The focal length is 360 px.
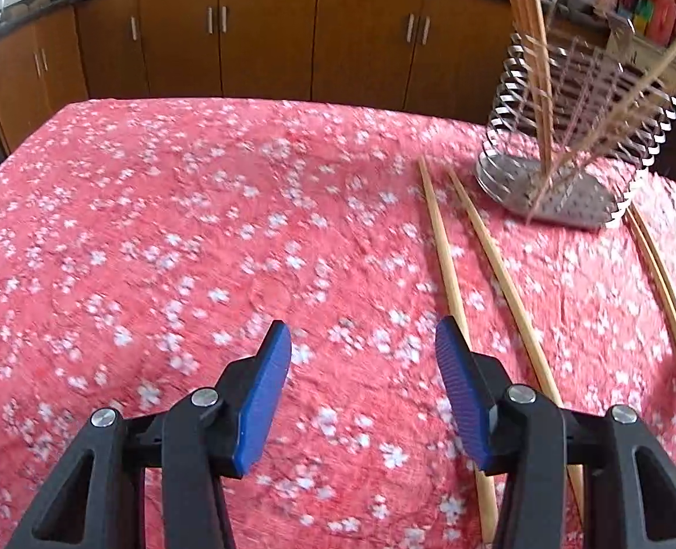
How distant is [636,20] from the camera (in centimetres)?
97.5

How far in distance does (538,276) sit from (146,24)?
158.7 cm

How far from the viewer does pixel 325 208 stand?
234mm

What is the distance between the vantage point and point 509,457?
0.063m

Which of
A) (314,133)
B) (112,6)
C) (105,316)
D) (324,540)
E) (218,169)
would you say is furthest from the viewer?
(112,6)

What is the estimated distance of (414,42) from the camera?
1083 mm

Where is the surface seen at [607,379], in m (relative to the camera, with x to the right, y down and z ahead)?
(0.151, 0.066, 0.157)

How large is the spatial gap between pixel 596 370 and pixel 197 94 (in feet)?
5.195

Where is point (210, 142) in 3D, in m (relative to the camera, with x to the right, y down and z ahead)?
(-0.111, -0.110, 0.279)

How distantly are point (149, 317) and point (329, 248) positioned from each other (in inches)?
4.33

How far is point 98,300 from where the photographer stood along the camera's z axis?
17.2 cm

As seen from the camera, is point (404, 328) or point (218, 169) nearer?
point (404, 328)

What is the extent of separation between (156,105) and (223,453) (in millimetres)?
383

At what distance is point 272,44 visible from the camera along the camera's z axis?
112.8cm

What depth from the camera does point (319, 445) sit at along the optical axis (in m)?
0.139

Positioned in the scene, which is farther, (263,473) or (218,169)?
(218,169)

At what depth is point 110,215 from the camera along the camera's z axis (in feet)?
0.707

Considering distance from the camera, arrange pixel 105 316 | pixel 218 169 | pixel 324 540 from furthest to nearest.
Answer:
pixel 218 169
pixel 105 316
pixel 324 540

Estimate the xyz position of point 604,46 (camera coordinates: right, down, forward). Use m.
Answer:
(1.058, -0.885, 0.917)

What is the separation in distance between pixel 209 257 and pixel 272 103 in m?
0.208

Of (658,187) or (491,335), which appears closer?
(491,335)

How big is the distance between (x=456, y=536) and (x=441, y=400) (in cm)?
6.5

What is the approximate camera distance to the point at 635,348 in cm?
16.8
